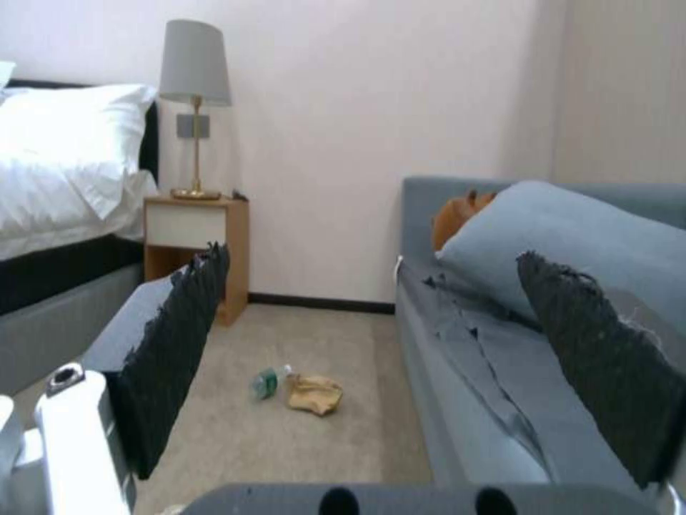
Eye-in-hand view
In camera coordinates, the spot at pixel 364,164 has a depth of 1.86 m.
distance from the spot at pixel 399,66 to the spot at pixel 248,264 is roughly 1.12 m
The estimated distance from the spot at pixel 345,335 to the spot at pixel 364,164 is 0.69 m.
As the crow flies, the spot at pixel 384,381 to the spot at pixel 587,300 is 1.25 m.
The spot at pixel 248,264 has a depth from the camera of 1.91 m.
In the depth comparison of the spot at pixel 384,381 and the spot at pixel 587,300, the closer one is the spot at pixel 587,300.
Of the two, the spot at pixel 399,66 and the spot at pixel 489,241, the farther is the spot at pixel 399,66.
The distance from the camera to the spot at pixel 345,335 is 1.65 m.
